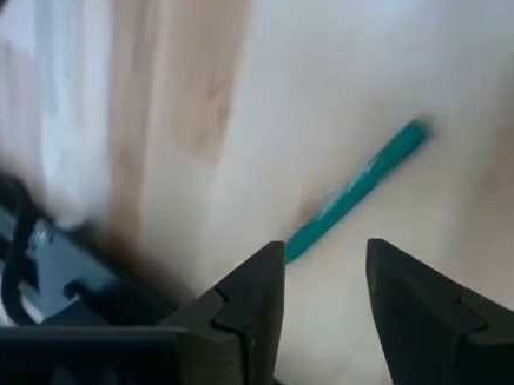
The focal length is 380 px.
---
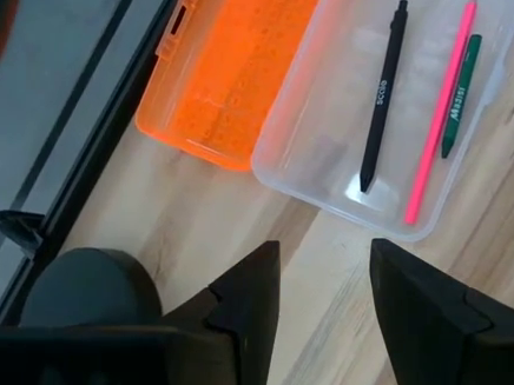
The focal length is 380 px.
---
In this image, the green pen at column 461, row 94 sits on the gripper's right.
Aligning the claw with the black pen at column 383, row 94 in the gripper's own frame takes fifty-four millimetres right and twenty-eight millimetres up.
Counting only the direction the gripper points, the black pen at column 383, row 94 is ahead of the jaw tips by one hundred eighty-five millimetres.
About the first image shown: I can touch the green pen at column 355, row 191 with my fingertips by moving twelve millimetres right, nine millimetres up and thirty-three millimetres forward.
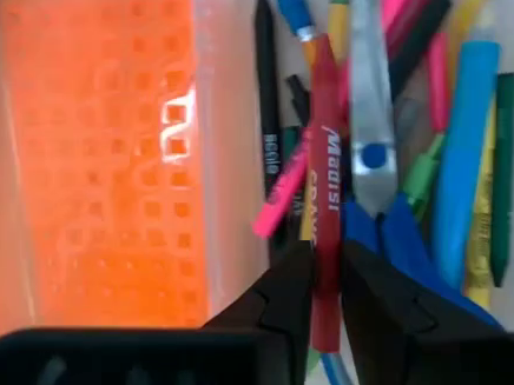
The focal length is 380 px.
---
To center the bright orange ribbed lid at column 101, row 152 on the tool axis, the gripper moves one hundred fifteen millimetres left and five millimetres up.
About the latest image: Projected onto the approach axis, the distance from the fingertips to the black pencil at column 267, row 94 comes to sixty-nine millimetres.
